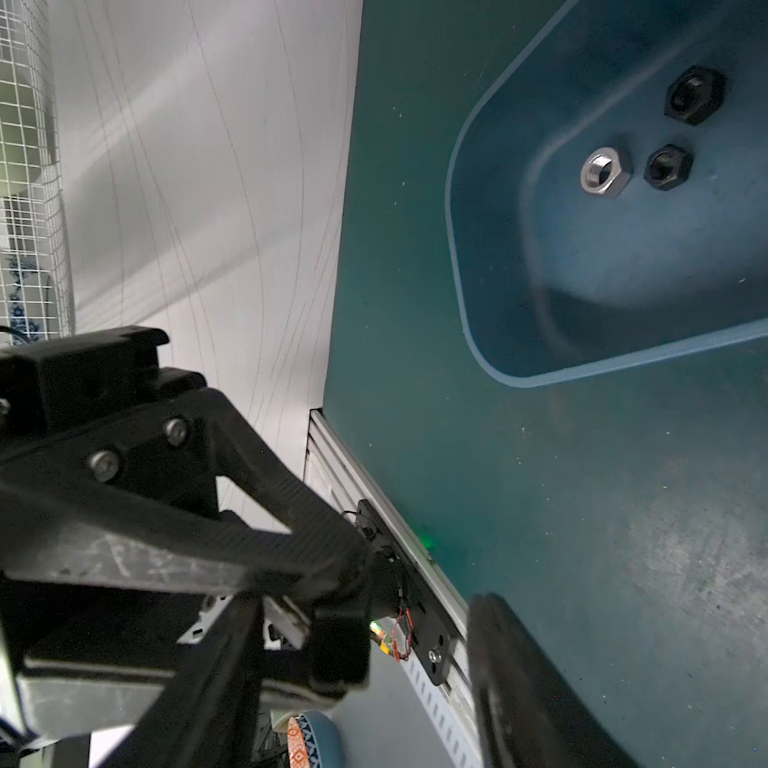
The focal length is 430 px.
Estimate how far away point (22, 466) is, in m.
0.098
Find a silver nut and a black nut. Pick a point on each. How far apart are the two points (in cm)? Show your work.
Silver nut: pixel (605, 169), depth ≈ 25.2 cm
Black nut: pixel (694, 94), depth ≈ 21.0 cm
Difference in the image plane ≈ 2.5 cm
Depth difference = 25.2 - 21.0 = 4.2 cm
Total distance = sqrt(difference in the image plane^2 + depth difference^2) = sqrt(2.5^2 + 4.2^2) = 4.9 cm
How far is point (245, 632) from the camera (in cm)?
8.0
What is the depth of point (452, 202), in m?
0.283
